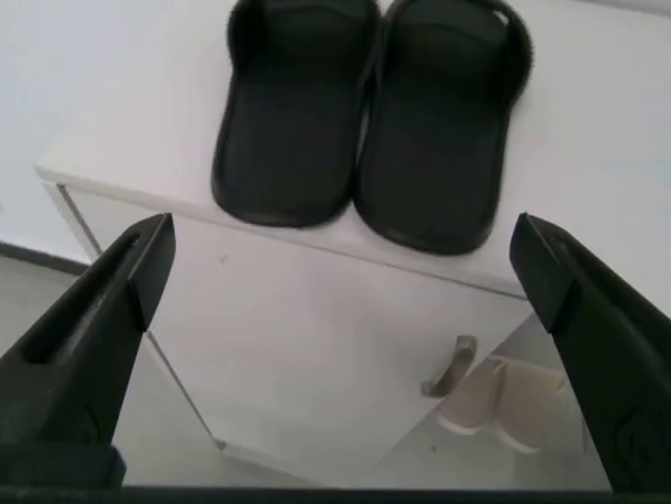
Give me the depth of the point at (290, 101). Measure in mm. Reply in plain English. -> It's 314 millimeters away.
Give me the depth of the point at (291, 147). Measure in mm. Reply in plain English. -> It's 298 millimeters away.
Give me the depth of the point at (487, 143). Measure in mm. Reply in plain English. -> It's 303 millimeters away.
Give me the depth of the point at (203, 167). Measure in mm. Reply in plain English. -> It's 309 millimeters away.
